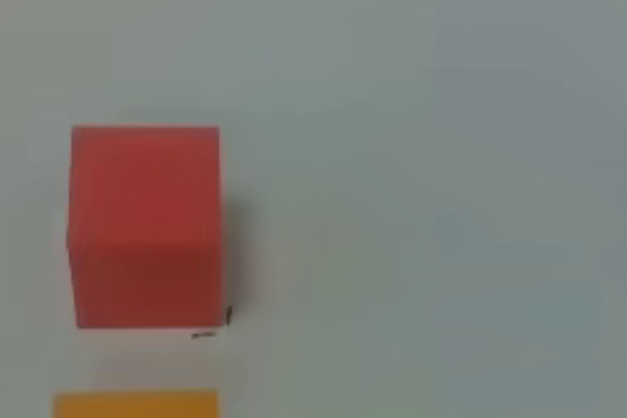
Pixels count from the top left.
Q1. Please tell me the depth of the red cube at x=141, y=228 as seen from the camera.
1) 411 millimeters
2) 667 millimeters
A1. 1)

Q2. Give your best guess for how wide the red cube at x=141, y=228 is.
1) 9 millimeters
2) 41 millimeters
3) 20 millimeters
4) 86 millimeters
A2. 2)

